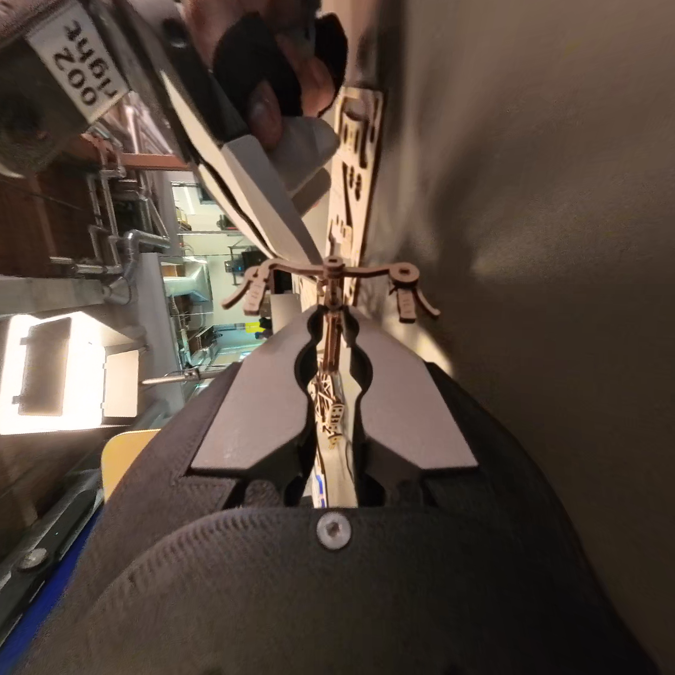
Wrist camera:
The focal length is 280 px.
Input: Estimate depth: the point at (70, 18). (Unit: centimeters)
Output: 12.4 cm
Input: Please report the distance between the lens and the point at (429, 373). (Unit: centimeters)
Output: 9.2 cm
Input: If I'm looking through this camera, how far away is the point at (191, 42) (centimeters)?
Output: 10.6 cm
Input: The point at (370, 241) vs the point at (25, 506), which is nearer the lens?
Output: the point at (370, 241)
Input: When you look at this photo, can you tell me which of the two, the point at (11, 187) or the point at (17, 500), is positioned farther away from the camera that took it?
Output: the point at (11, 187)
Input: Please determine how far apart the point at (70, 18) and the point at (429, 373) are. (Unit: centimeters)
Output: 21.3 cm
